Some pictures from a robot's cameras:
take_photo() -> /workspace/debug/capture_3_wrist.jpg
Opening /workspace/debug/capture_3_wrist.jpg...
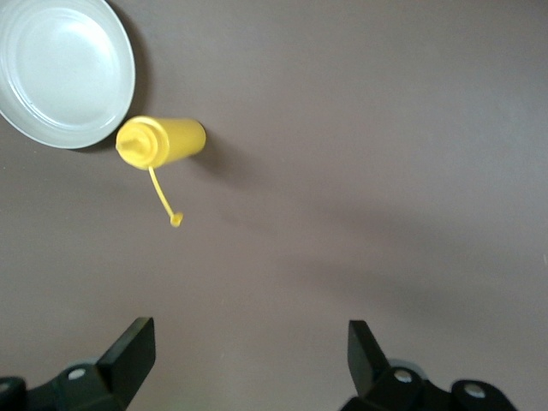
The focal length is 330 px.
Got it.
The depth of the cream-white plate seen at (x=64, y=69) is 418 millimeters.
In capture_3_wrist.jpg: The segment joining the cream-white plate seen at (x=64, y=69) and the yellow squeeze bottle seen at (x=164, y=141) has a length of 238 millimeters.
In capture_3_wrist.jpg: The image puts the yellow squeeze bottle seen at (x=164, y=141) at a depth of 298 millimeters.
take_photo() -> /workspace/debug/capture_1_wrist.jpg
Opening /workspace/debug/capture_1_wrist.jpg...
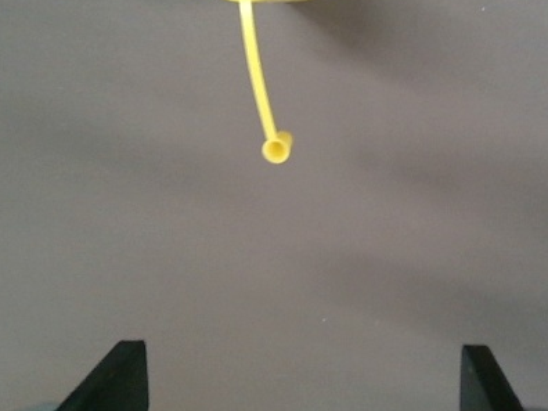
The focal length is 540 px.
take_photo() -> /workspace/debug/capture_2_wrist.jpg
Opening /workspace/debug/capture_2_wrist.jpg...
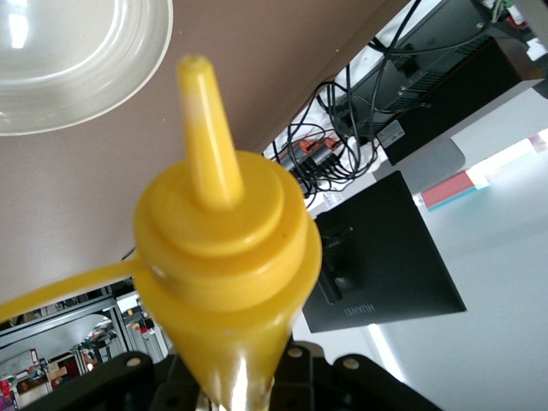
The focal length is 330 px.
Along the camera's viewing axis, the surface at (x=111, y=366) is 108 millimeters out.
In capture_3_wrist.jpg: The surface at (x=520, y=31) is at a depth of 381 millimeters.
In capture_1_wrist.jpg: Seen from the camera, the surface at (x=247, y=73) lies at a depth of 333 millimeters.
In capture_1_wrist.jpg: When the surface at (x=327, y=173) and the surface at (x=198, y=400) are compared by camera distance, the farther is the surface at (x=198, y=400).
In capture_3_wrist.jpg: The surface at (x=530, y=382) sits 501 millimeters from the camera.
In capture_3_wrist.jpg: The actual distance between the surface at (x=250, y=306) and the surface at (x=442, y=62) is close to 413 millimeters.
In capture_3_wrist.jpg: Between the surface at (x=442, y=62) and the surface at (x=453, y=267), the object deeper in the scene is the surface at (x=453, y=267).
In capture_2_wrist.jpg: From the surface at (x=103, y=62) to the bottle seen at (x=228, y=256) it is 263 millimeters.
